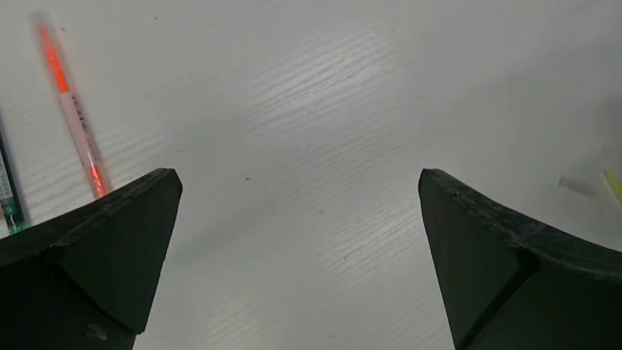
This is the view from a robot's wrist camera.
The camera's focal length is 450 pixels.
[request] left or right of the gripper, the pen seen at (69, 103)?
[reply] left
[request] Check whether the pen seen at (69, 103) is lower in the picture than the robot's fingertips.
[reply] no
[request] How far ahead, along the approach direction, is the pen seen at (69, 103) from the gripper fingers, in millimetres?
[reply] approximately 105 millimetres
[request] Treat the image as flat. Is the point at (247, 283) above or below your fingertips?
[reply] below
